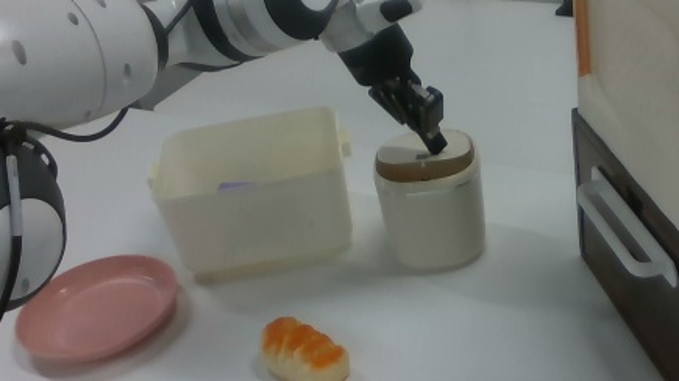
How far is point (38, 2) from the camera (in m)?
0.67
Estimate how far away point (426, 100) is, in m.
1.03
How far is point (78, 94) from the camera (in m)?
0.68
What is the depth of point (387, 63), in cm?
102.3
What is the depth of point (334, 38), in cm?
99.7
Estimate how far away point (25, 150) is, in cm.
62.8
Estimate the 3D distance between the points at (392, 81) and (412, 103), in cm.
3.4
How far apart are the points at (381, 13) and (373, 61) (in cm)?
5.8
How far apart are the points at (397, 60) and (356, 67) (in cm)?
4.5
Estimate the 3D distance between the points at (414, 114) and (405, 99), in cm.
2.7
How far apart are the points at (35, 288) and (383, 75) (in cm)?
49.5
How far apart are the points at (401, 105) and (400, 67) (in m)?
0.05
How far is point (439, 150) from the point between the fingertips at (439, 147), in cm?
1.5
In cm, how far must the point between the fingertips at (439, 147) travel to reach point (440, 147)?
1.6
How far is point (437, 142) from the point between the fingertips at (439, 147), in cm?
2.1
